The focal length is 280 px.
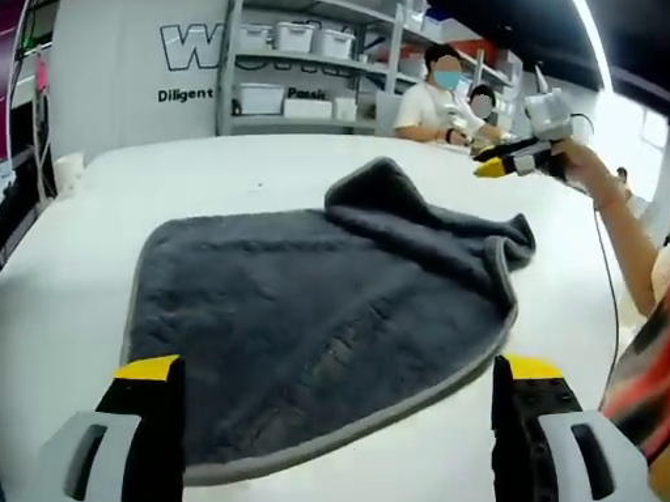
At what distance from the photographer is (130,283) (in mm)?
233

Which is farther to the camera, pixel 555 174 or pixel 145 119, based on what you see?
pixel 145 119

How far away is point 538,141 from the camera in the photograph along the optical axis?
318 millimetres

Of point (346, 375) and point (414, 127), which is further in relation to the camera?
point (414, 127)

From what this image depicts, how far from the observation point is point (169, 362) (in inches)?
3.63

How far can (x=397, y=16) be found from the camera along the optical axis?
6.347 ft

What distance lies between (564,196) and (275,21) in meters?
2.743

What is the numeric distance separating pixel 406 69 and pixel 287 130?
62.22 inches

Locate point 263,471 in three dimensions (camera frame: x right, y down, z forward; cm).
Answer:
(-4.2, 13.0, 12.1)

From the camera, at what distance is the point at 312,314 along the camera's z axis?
0.777 ft

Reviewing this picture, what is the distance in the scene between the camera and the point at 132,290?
22.2 centimetres

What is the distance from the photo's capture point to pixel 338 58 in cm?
195.9

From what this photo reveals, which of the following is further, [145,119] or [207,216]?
[145,119]

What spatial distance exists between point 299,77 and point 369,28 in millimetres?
1070

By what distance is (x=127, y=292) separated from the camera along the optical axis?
0.221 metres

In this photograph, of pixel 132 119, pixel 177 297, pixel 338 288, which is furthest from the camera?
pixel 132 119

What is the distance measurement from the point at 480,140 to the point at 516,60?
4.487 metres

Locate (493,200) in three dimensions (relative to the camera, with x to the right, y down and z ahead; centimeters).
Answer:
(41.5, -12.8, 63.1)

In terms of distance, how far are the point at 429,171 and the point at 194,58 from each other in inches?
94.47

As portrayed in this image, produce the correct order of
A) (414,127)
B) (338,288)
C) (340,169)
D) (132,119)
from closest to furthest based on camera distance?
(338,288) → (340,169) → (414,127) → (132,119)

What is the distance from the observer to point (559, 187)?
45.13 inches

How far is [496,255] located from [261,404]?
0.283 meters

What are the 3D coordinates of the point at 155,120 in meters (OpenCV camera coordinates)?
(-1.643, -1.158, 1.922)
